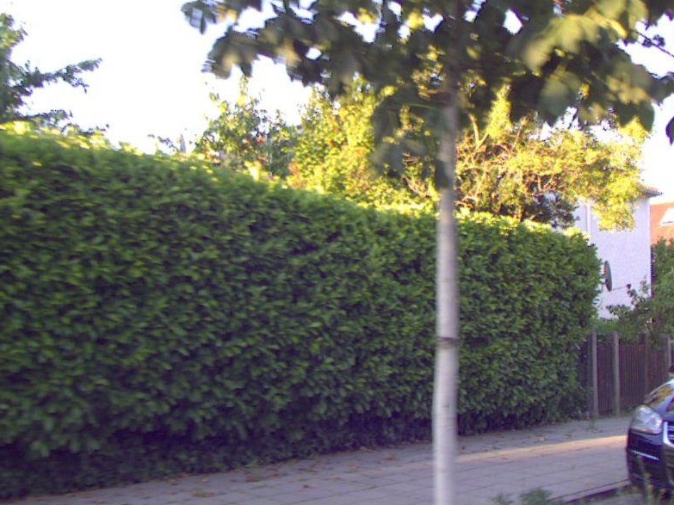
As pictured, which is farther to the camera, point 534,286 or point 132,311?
point 534,286

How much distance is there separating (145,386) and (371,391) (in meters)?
2.63

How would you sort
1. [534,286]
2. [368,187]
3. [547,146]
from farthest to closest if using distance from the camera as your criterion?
[547,146]
[368,187]
[534,286]

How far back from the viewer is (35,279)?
5.88 m

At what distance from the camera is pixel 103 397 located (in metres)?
6.44

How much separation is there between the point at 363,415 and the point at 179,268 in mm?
3024

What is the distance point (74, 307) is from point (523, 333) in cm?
617

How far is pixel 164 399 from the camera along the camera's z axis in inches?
270

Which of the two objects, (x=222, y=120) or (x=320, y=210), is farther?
(x=222, y=120)

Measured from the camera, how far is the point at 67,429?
6.31 m

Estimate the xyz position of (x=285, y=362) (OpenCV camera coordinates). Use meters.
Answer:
(-0.47, 0.95, 7.59)

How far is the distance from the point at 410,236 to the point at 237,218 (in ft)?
7.59

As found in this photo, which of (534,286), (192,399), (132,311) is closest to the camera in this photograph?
(132,311)

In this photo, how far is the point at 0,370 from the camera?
578cm

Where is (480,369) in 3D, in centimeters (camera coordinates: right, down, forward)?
(165, 131, 995)

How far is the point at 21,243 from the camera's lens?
5812mm

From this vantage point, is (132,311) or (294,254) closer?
(132,311)

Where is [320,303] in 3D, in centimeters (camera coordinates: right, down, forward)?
(-16, 46, 795)

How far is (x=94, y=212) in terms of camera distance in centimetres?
629

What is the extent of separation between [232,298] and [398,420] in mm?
3034

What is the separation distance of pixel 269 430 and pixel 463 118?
4341 millimetres

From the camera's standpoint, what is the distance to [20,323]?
19.0 feet

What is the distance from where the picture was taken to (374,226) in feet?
28.3
